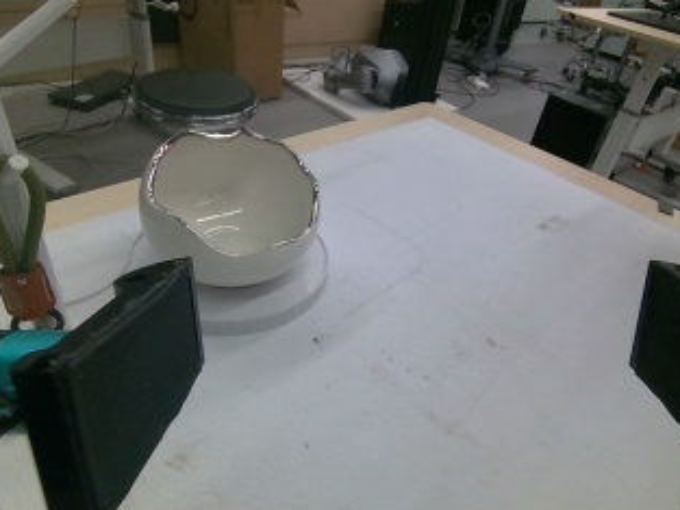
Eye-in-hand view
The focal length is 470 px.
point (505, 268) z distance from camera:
0.47 m
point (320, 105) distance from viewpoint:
2.58 m
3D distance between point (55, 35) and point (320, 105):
1.27 m
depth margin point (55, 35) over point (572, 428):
1.90 m
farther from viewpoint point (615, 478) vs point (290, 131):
point (290, 131)
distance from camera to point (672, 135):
2.39 m
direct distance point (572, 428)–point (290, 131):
2.12 m
